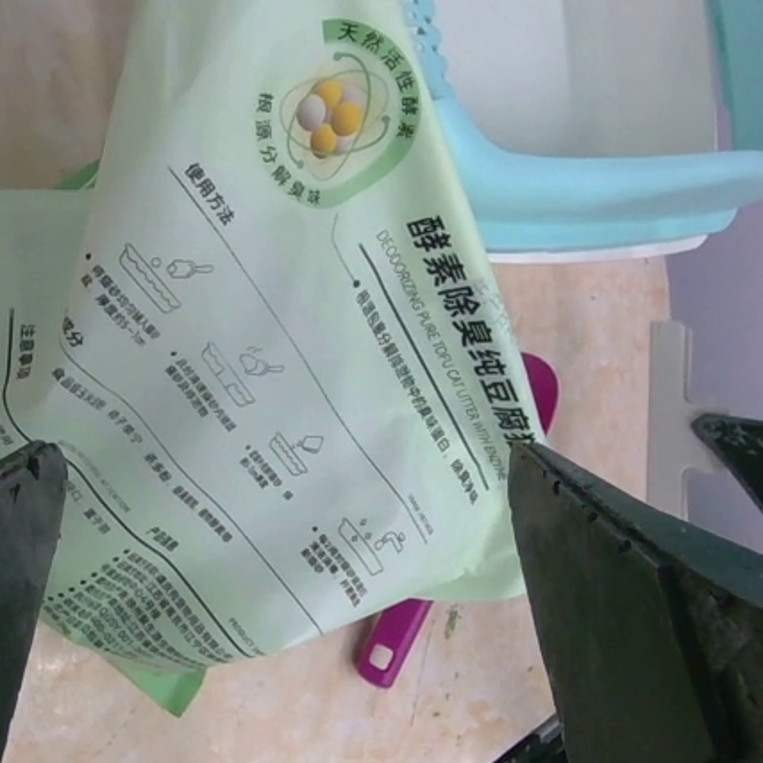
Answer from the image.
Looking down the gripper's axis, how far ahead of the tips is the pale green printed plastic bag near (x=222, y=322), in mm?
67 millimeters forward.
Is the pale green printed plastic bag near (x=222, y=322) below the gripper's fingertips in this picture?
No.
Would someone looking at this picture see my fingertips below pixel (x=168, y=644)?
No.
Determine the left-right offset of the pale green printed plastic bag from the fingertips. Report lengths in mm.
Best guess: 17 millimeters left.
